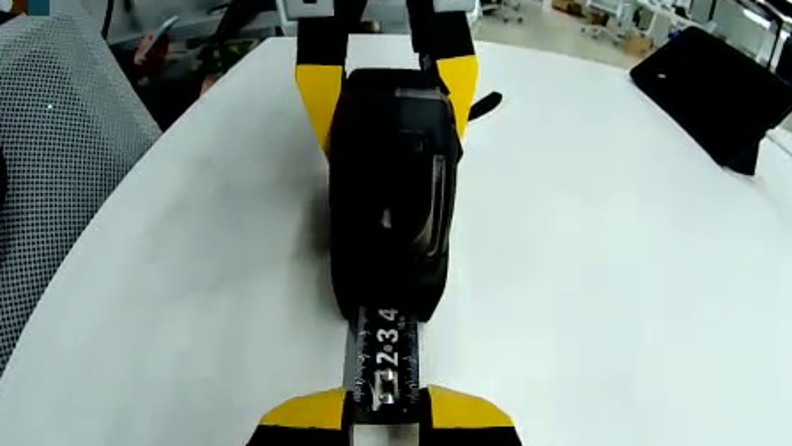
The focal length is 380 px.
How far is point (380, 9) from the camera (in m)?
0.939
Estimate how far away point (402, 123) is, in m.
0.124
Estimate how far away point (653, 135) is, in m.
0.313
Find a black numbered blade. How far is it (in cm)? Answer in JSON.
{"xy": [386, 392], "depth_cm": 11.8}
